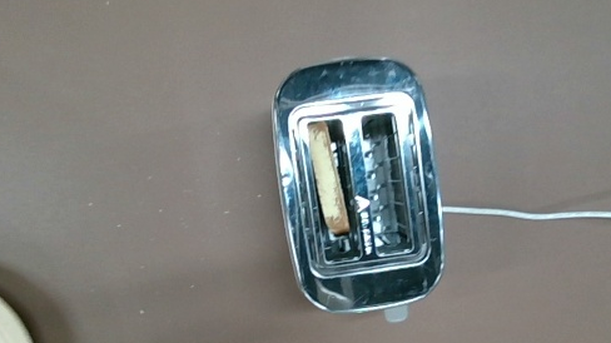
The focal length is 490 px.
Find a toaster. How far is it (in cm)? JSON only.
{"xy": [353, 139], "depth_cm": 46.7}
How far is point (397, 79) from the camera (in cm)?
46.4
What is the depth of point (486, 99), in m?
0.65
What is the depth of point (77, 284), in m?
0.63
